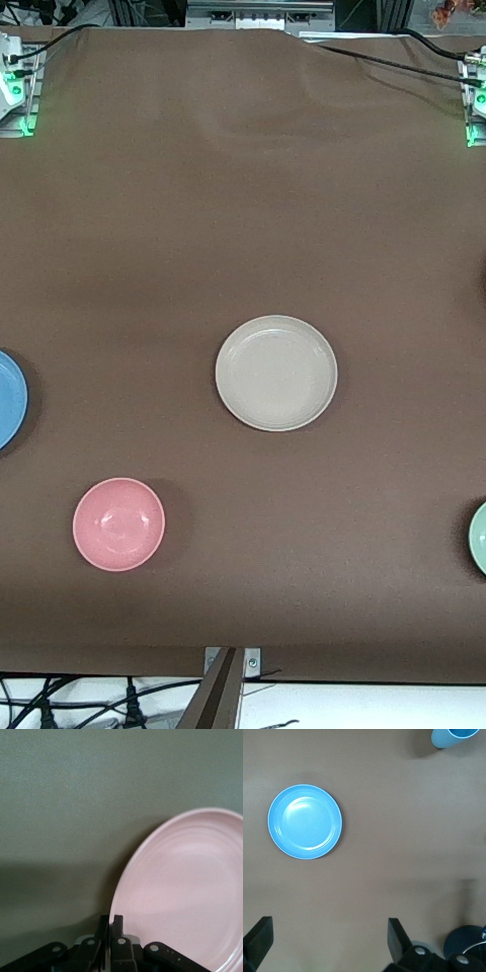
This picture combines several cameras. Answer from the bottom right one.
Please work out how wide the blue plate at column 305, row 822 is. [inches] 8.0
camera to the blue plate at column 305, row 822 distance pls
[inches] 21.4
